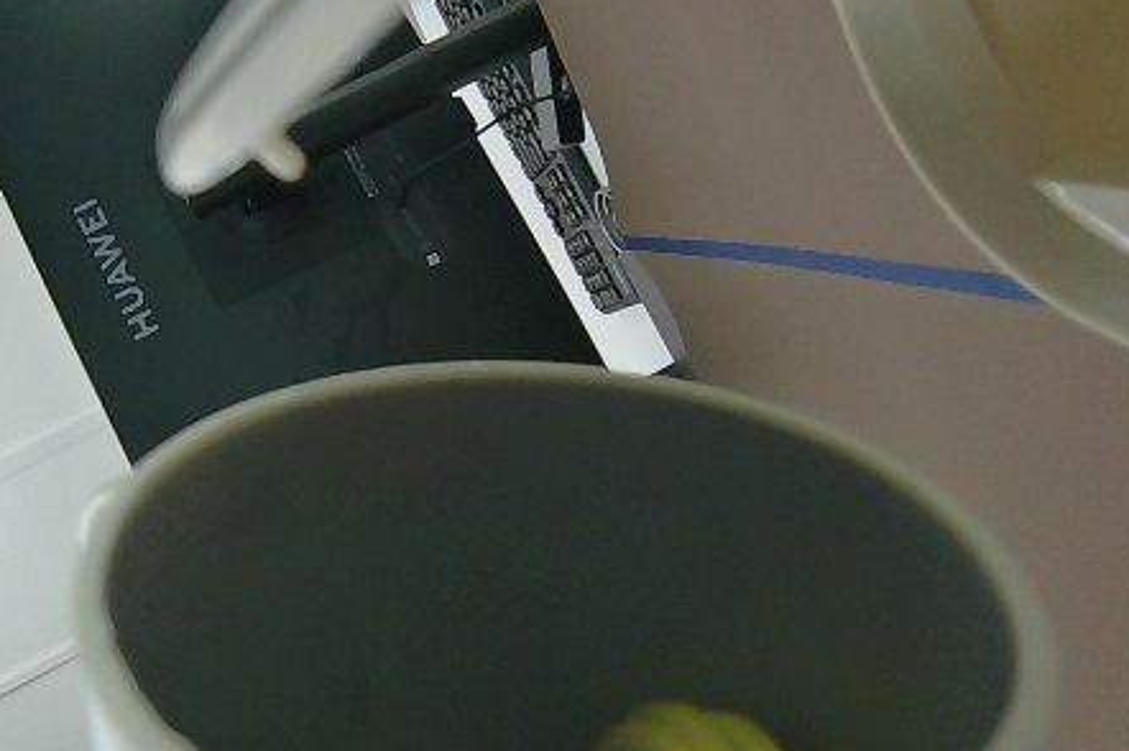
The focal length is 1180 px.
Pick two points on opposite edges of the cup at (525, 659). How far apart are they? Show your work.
Real size ≈ 8.9 cm
Edges: (83, 659), (1051, 659)
Apparent size = 1051 − 83 = 968 px
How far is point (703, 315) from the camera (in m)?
0.682
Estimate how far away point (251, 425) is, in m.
0.129
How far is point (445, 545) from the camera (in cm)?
14.3
